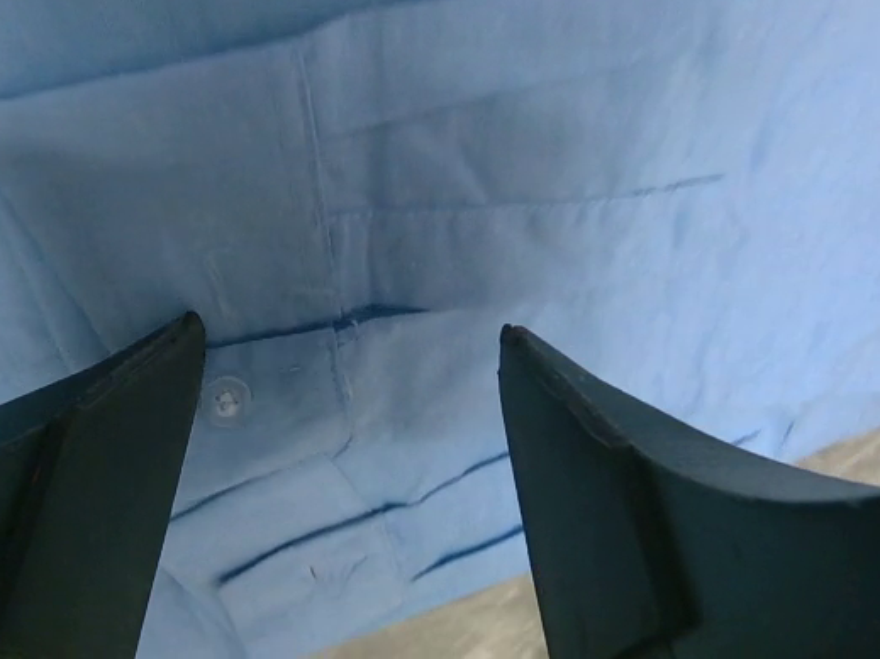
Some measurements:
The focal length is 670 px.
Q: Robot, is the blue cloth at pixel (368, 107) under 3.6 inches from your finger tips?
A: yes
